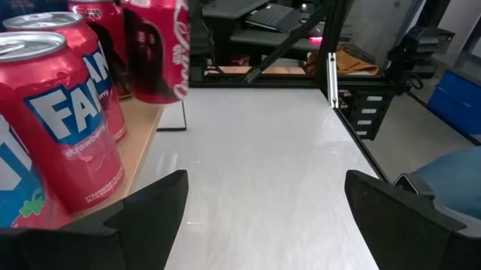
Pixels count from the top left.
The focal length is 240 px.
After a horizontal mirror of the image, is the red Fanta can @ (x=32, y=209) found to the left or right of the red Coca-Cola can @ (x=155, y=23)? Right.
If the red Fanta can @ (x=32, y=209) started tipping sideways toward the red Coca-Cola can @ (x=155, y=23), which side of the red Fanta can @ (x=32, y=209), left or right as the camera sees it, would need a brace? Right.
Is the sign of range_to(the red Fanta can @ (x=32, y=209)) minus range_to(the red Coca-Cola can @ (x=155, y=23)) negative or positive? Negative.
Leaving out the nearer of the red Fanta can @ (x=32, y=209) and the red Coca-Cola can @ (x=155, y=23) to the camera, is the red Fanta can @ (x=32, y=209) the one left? No.
